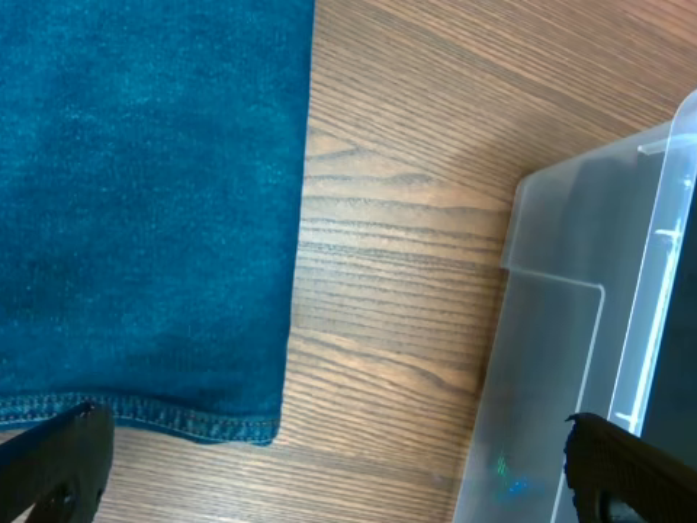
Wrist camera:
1. Give me the direct distance from point (148, 198) to point (127, 83). Give it in millimetres.
52 mm
2. Compare point (479, 315) with point (642, 254): which one is closer to the camera?
point (642, 254)
3. Quick one: depth of point (118, 346) (millimetres)?
210 mm
4. Which is nearest the camera out of point (658, 433) and point (127, 83)?
point (127, 83)
5. Say whether point (183, 372) is located less than 95 mm from the camera that shot this. True or false?
false
6. Next, the distance between point (479, 315) and point (183, 372). Give it in millimetres.
203 mm
7. Estimate how far from the lens point (148, 198) is. Give it in millimetres.
212 mm
